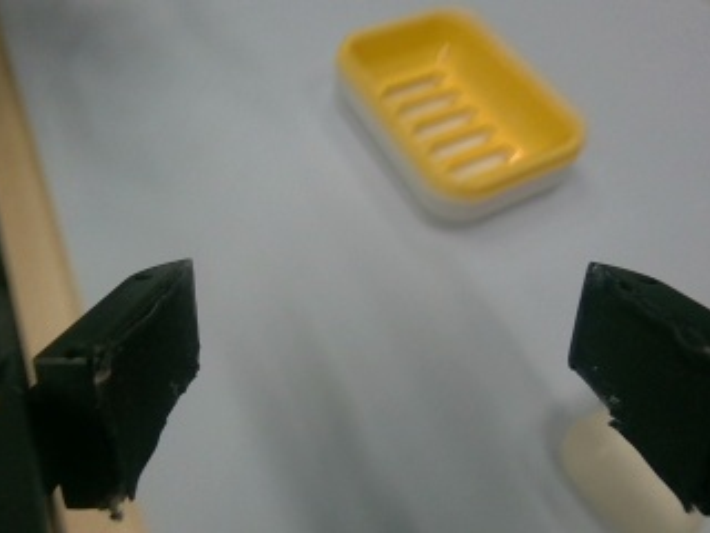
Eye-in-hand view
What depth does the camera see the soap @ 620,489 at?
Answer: Approx. 19.9 cm.
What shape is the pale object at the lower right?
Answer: The part in view looks rounded and oblong.
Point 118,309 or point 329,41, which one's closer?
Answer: Point 118,309.
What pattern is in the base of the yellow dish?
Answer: It has a row of parallel slots.
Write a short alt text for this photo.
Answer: A yellow and white slotted dish sits on a pale surface, with dark gripper fingers in the foreground and a cream rounded object at the lower right.
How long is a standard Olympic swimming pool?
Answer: 50 metres
